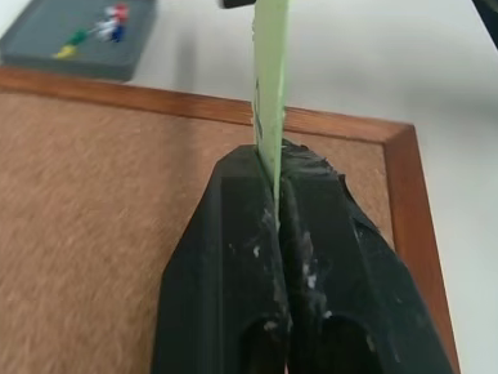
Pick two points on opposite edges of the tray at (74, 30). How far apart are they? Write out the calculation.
Physical size ≈ 9.3 cm
Endpoints: (13, 22), (146, 40)
Apparent size = sqrt((146 - 13)^2 + (40 - 22)^2) = 134 px
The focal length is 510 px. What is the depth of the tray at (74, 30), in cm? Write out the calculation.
Depth = focal length * physical size / apparent size = 510 * 9.3 / 134 = 35.4 cm
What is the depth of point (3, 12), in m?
0.376
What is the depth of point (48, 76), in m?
0.293
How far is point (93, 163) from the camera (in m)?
0.248
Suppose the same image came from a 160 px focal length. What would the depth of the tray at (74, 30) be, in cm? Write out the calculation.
Depth = focal length * physical size / apparent size = 160 * 9.3 / 134 = 11.1 cm
